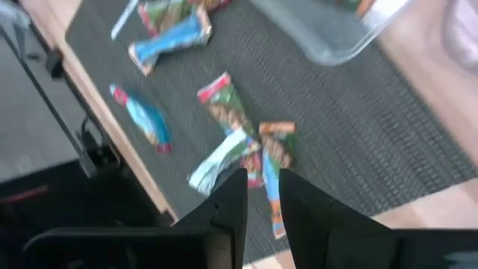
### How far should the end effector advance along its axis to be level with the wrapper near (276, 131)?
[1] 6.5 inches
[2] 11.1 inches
1

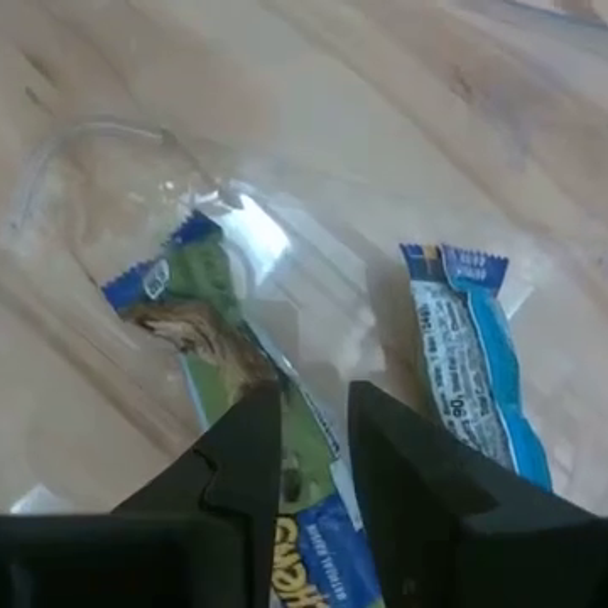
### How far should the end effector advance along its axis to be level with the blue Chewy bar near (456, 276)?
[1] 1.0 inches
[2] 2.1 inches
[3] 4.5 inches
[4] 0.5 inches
2

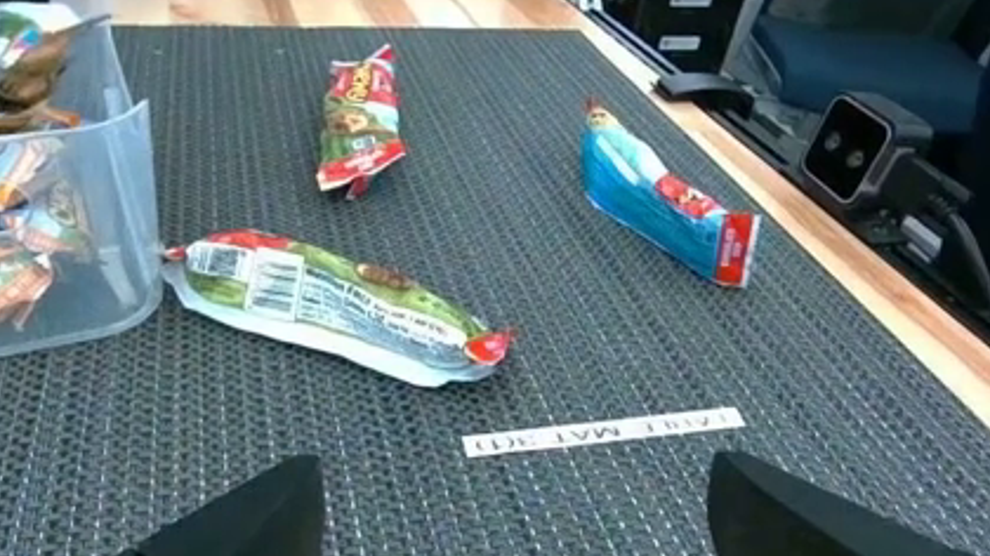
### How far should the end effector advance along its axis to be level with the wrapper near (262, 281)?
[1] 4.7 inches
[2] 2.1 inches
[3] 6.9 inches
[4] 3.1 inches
3

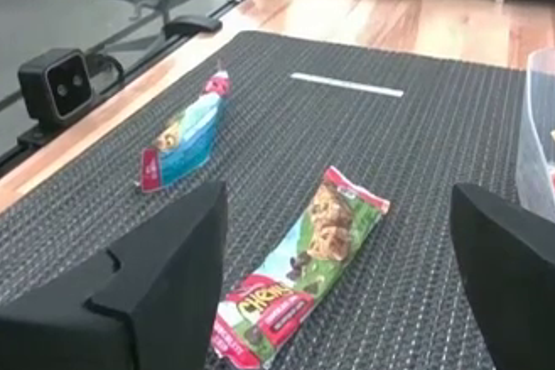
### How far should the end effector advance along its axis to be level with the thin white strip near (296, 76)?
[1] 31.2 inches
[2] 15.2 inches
2

